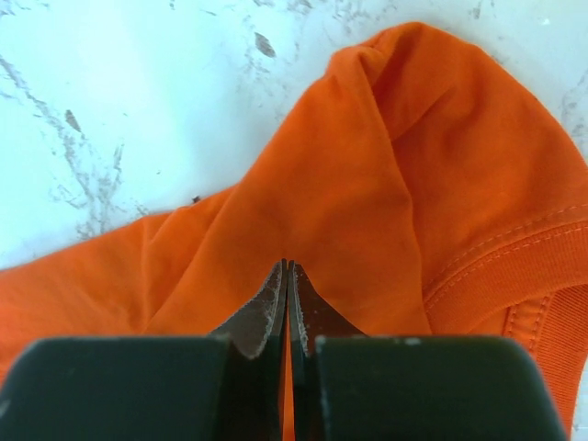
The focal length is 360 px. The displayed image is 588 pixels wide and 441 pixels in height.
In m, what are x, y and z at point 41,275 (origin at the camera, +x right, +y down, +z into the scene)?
(-0.162, 0.035, 0.229)

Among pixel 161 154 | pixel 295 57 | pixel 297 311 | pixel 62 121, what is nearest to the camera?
pixel 297 311

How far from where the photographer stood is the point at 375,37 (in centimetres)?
13.0

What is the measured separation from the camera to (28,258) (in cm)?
24.7

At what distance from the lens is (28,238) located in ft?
0.80

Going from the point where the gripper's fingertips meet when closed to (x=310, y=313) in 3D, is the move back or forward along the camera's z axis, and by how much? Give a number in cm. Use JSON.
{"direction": "back", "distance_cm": 5.7}

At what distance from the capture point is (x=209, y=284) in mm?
167

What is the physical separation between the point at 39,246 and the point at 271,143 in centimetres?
19.4

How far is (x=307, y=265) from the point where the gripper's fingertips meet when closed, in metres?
0.009

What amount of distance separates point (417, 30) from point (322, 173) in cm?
5.8

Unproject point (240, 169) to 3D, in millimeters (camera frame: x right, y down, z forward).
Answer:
(-25, -25, 171)

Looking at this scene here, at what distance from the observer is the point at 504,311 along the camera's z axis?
132 mm

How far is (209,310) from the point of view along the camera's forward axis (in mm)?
172

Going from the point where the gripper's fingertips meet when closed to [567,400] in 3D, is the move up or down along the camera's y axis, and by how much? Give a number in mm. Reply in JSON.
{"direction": "down", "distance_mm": 45}

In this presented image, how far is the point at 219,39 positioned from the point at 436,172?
0.371ft

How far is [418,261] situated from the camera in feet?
0.45

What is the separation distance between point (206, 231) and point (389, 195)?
88mm

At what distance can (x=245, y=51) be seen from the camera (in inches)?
6.28

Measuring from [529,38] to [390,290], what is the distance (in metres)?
0.10

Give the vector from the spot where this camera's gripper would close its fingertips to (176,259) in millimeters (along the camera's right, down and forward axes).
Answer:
(-56, -2, 31)

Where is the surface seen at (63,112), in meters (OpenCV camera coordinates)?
(-0.134, -0.064, 0.209)

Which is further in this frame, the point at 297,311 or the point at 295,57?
the point at 295,57

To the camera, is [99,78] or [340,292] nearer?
[340,292]

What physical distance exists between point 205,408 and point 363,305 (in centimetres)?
12.1

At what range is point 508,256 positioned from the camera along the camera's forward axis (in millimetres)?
125

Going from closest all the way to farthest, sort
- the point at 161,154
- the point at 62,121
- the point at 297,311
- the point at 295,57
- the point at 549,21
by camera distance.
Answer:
the point at 297,311 < the point at 549,21 < the point at 295,57 < the point at 161,154 < the point at 62,121

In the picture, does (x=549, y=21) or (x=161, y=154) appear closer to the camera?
(x=549, y=21)
